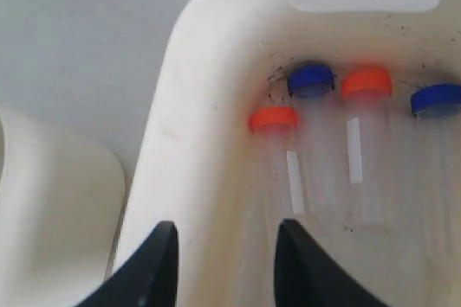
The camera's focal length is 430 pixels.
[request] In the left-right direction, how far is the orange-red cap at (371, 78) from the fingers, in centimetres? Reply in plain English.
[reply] In the left-right direction, the orange-red cap at (371, 78) is displaced from the claw by 10.1 centimetres to the right.
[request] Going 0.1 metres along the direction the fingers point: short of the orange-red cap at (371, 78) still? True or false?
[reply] true
